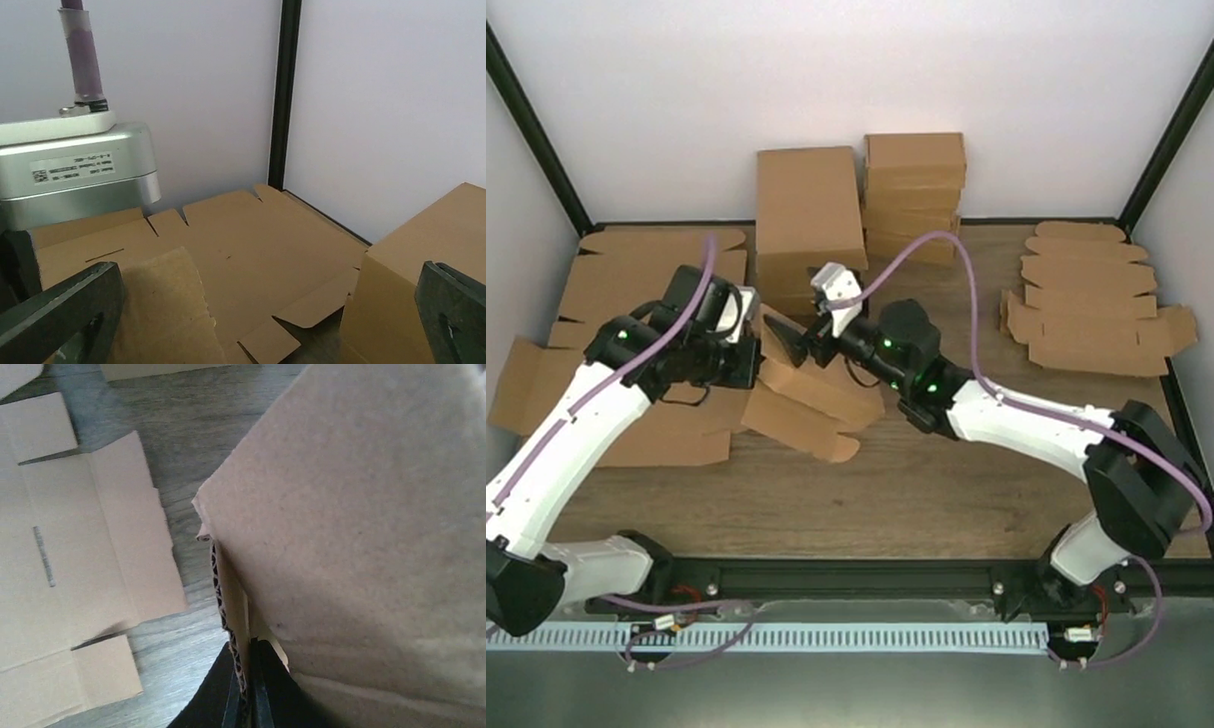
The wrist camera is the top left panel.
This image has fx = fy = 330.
Fingertips to the tall folded box at (x=449, y=256), what's the distance?
11 inches

